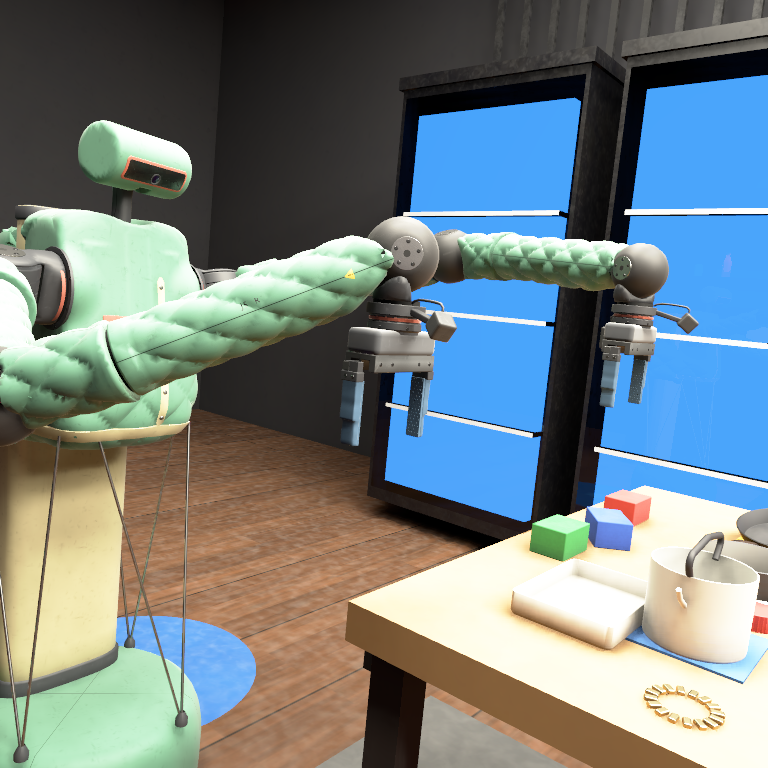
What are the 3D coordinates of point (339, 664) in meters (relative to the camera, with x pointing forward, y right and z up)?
(2.264, -0.142, -0.898)

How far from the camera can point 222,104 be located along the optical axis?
20.613 feet

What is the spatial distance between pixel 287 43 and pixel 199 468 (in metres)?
3.535

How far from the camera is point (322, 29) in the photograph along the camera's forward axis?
5.470 meters

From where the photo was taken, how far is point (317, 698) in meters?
2.062

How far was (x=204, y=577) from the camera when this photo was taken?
283.9 cm

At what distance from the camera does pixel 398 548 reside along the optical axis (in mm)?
3382

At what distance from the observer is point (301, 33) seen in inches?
221.23

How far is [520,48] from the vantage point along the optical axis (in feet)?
13.641

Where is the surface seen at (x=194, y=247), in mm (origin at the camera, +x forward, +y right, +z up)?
(6353, -1703, 1226)

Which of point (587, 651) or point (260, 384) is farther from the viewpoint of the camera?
point (260, 384)

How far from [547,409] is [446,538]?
3.022ft

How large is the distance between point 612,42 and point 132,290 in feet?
11.139

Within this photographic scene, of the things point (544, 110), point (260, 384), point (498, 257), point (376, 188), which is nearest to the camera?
point (498, 257)

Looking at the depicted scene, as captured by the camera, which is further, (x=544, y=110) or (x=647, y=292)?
(x=544, y=110)

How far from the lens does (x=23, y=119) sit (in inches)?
201.11

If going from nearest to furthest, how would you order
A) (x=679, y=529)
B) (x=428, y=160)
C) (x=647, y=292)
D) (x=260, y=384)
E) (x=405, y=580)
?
(x=405, y=580) → (x=647, y=292) → (x=679, y=529) → (x=428, y=160) → (x=260, y=384)

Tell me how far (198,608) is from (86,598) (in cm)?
96.5

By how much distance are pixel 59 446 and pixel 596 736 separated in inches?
42.85

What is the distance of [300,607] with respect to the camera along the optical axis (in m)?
2.649

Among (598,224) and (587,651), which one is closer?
(587,651)

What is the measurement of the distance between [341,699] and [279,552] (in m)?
1.182

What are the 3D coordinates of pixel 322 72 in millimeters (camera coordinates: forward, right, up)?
(5484, -477, 2416)
